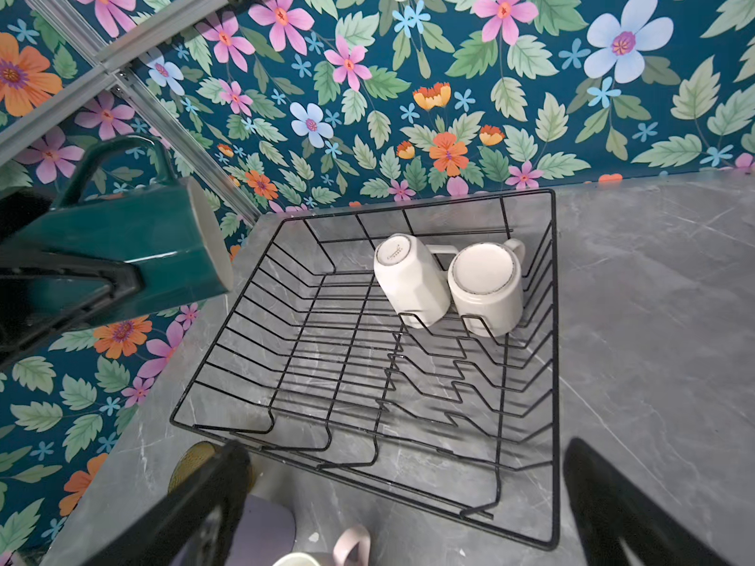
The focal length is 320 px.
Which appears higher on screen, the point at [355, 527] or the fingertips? The fingertips
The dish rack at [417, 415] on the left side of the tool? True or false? False
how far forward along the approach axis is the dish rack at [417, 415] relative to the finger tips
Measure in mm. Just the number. 228
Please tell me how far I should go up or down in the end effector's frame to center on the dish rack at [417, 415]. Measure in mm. 244 down
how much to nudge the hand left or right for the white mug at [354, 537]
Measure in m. 0.039 left
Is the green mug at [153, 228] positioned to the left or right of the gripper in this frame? left
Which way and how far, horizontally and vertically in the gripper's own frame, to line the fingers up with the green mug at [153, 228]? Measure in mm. 146 left, 27 up
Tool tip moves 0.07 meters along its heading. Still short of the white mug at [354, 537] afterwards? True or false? True
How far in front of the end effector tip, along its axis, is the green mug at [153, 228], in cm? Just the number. 11.6
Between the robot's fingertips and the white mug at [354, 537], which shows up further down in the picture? The white mug at [354, 537]
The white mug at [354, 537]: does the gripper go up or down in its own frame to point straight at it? down
